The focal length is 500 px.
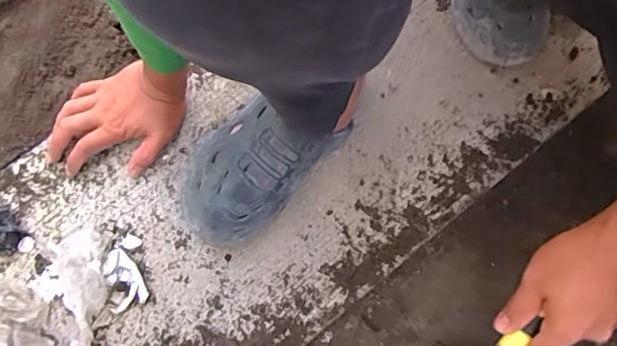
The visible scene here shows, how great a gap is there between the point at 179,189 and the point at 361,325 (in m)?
0.271

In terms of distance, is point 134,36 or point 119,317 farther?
point 119,317

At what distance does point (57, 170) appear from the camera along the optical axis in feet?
2.009

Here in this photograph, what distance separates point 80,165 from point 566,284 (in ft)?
1.762

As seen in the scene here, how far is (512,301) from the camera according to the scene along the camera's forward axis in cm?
47.9

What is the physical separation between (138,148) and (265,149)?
16.1 cm

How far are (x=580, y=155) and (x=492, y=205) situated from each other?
0.136 metres

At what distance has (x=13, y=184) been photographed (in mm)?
607

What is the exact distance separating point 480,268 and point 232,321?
0.298 metres

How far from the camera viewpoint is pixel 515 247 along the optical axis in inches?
24.28

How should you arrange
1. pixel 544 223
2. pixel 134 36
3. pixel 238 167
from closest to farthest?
pixel 134 36 < pixel 238 167 < pixel 544 223

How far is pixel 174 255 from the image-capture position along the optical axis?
0.591m

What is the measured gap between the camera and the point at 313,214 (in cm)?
61.1

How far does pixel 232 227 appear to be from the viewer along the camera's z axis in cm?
54.8

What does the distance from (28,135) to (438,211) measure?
0.528 metres

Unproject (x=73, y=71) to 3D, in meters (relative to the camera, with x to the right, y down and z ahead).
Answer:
(-0.318, -0.138, 0.672)

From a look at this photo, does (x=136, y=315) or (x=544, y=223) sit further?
(x=544, y=223)

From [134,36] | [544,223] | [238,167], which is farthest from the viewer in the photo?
[544,223]

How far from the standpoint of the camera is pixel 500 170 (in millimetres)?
627

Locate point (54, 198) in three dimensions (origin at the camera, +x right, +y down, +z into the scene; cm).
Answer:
(-31.0, 3.1, 60.3)

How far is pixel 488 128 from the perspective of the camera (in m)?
0.645

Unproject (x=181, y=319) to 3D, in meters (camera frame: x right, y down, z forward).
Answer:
(-0.146, 0.169, 0.572)

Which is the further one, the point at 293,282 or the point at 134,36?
the point at 293,282
